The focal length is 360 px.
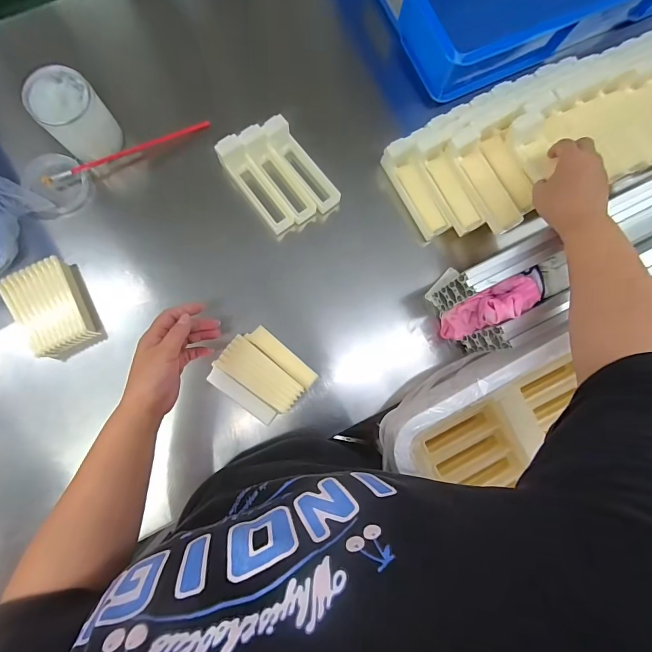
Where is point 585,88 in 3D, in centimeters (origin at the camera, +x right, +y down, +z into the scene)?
(34.3, -31.3, 48.2)

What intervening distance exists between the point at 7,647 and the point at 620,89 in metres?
0.857

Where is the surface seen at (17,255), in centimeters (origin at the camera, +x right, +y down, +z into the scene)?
(-44.0, -10.1, 52.0)

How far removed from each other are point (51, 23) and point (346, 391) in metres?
1.925

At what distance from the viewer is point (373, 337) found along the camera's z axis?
1.098 m

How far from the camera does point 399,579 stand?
7.97 inches

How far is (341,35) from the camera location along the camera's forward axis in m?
0.758

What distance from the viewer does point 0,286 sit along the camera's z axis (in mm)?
488

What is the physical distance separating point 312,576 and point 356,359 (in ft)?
2.936

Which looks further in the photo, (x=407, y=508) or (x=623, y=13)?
(x=623, y=13)

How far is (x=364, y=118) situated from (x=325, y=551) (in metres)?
0.861

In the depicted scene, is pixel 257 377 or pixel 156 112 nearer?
pixel 257 377

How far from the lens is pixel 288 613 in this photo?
0.682 feet

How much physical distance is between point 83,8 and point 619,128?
2071 mm

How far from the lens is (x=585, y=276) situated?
34.3 cm

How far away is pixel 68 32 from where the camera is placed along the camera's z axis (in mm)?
1570

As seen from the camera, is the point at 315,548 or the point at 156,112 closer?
the point at 315,548

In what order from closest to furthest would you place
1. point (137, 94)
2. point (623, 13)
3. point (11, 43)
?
point (623, 13) → point (11, 43) → point (137, 94)

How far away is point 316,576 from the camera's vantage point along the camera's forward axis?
0.707 ft

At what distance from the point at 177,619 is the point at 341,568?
9.9 centimetres

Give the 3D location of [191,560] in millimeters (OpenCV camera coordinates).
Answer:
(-90, 156, 243)

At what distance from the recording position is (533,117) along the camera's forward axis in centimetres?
47.1

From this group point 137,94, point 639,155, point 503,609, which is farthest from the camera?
point 137,94
